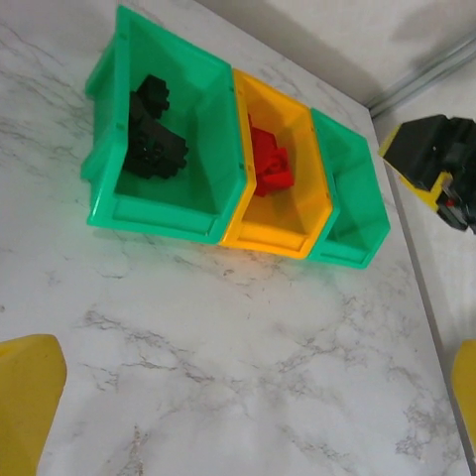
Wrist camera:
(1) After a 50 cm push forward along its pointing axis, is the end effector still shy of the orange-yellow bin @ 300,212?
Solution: No
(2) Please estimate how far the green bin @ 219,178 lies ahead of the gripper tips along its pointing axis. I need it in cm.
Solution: About 27.4 cm
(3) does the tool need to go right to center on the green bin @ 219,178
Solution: No
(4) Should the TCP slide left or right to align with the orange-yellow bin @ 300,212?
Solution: Right
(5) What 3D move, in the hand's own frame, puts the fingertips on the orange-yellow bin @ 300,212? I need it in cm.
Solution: Right 4.6 cm, then down 12.4 cm, then forward 33.4 cm
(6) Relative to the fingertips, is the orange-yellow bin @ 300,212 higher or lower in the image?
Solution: Higher
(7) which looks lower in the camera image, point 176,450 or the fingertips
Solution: Point 176,450
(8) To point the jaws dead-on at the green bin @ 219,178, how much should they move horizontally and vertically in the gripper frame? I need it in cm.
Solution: Left 3.8 cm, then down 5.9 cm
